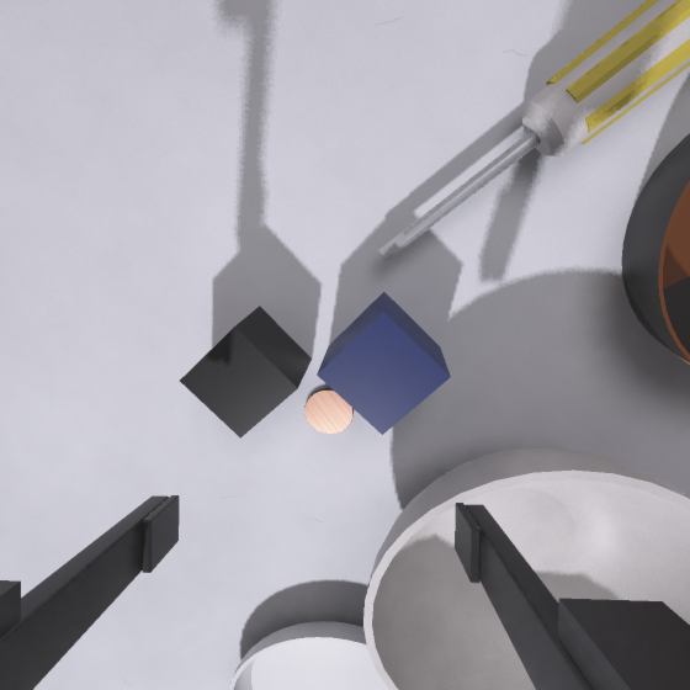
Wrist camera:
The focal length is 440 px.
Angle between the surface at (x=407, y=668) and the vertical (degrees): 13°
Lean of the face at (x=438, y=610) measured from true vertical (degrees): 42°
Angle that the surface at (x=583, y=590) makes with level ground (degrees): 38°
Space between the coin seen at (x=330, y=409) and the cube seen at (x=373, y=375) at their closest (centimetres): 1.0 cm
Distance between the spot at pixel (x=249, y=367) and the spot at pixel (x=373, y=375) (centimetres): 4.1 cm
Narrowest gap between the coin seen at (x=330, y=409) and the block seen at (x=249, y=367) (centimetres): 1.1 cm
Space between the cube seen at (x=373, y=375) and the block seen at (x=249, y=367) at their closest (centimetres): 0.9 cm
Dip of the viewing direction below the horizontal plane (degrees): 71°
